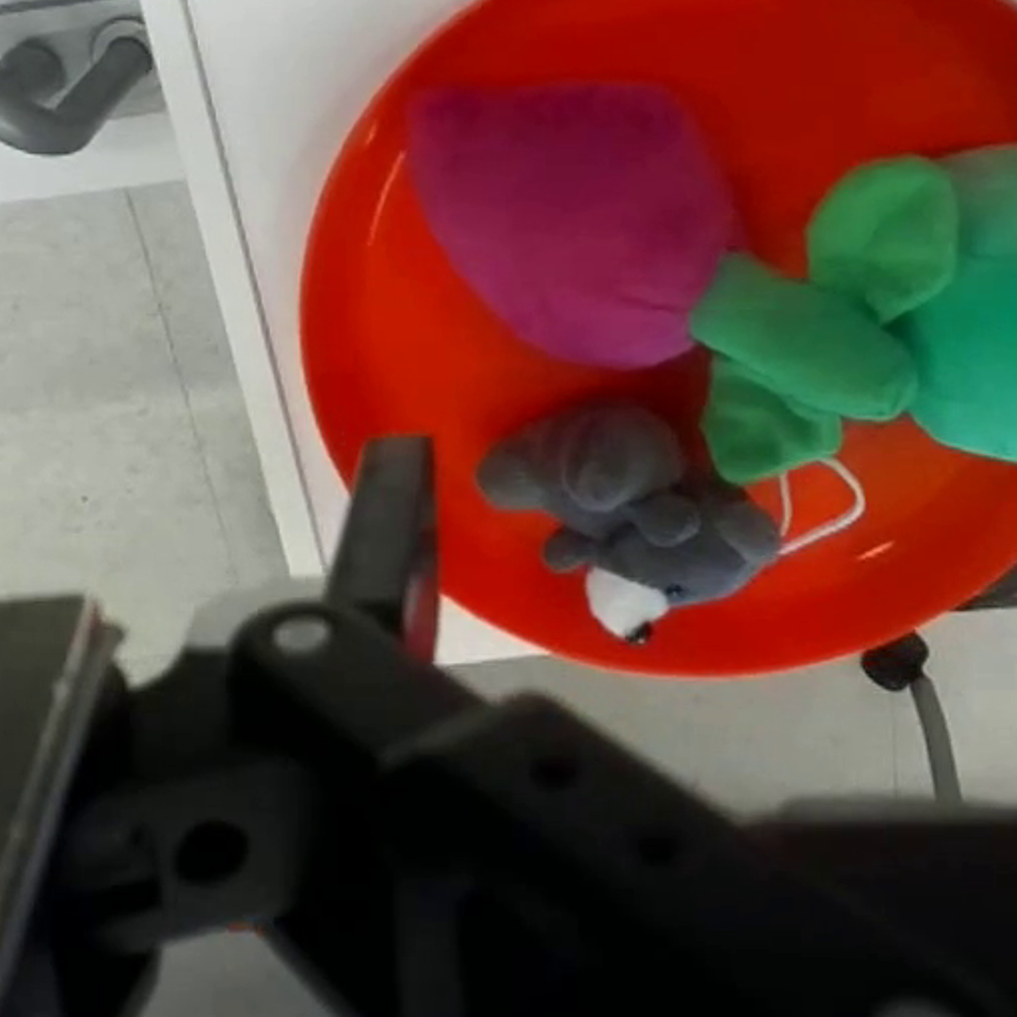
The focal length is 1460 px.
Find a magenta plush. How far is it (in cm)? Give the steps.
Pixel: (564, 172)
Endpoints: (434, 233), (735, 218)
Apparent size = √((735 − 434)² + (233 − 218)²) = 301 px
Actual size ≈ 6.1 cm
Depth = focal length × actual size / apparent size = 1460 × 6.1 / 301 = 29.6 cm
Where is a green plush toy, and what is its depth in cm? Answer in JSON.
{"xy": [990, 312], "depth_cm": 27.9}
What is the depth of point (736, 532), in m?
0.321
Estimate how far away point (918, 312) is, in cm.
28.6
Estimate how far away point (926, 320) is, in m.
0.285
